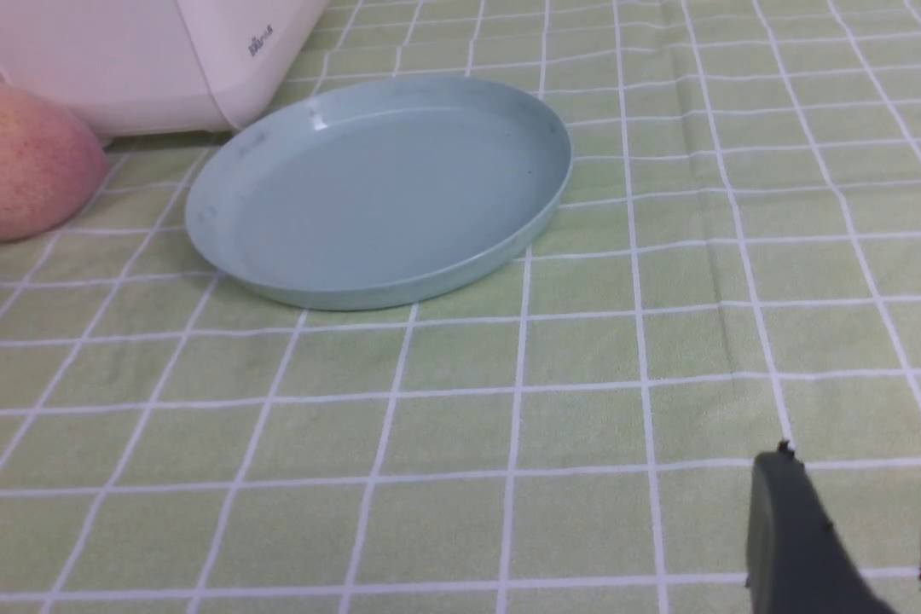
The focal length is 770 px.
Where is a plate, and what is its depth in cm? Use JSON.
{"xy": [385, 188], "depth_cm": 39.7}
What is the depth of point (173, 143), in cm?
45.9
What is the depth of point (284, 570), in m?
0.245
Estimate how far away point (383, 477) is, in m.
0.268
